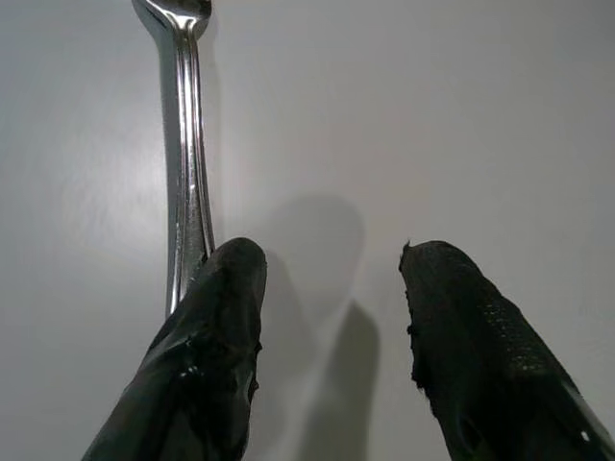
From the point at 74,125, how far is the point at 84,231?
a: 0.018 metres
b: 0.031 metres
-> b: 0.031 metres
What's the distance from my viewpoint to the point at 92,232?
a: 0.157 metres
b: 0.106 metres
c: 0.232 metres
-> b: 0.106 metres
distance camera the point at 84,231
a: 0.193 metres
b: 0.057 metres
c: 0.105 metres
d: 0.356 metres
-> c: 0.105 metres
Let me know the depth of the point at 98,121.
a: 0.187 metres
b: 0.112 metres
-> b: 0.112 metres
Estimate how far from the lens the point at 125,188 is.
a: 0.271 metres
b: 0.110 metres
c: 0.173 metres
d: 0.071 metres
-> b: 0.110 metres
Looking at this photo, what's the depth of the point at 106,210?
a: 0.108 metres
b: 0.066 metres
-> a: 0.108 metres
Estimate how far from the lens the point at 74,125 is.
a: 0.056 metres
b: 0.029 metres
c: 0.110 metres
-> c: 0.110 metres
